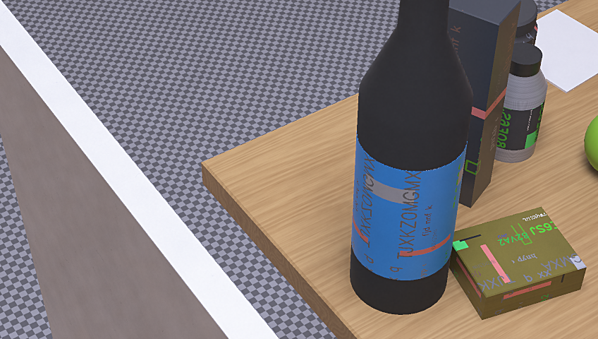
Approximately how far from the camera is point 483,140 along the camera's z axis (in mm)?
847

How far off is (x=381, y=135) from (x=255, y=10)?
2.058 metres

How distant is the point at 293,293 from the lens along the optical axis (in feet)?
6.707

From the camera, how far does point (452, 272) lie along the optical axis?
84.2cm

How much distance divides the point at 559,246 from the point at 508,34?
0.551ft

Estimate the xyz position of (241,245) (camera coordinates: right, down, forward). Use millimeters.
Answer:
(-114, 151, 2134)

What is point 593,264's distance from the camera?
2.787 ft

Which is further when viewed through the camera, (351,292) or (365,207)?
(351,292)

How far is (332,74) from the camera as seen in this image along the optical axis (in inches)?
99.55

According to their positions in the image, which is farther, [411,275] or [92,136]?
[411,275]

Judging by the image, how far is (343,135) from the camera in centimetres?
96.1

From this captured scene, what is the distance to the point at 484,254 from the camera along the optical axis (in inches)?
32.27

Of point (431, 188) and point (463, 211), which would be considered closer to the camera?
point (431, 188)

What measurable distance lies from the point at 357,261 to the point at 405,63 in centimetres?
18.8

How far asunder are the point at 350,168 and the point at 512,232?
0.529 feet

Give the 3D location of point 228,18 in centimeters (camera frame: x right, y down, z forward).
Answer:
(-17.8, -37.8, 269.1)

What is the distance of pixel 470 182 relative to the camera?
87.6 cm
